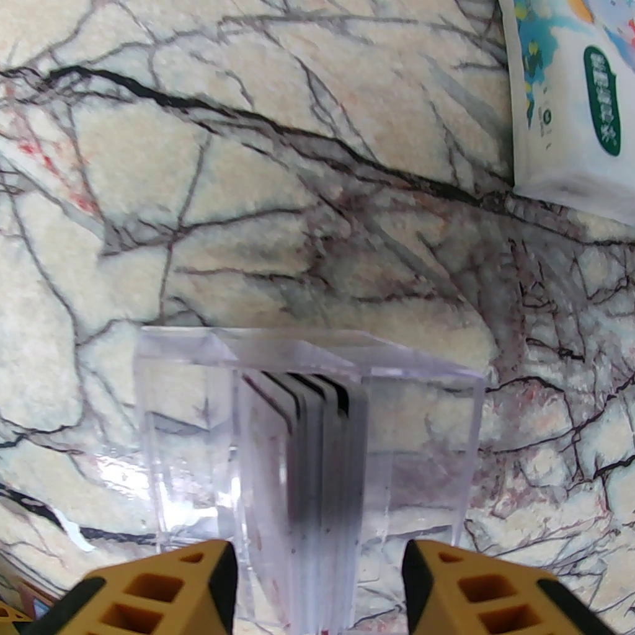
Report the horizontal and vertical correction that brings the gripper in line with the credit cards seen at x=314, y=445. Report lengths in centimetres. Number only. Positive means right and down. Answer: [-0.5, -1.5]
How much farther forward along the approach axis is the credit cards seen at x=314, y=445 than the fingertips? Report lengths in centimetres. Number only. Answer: 1.4
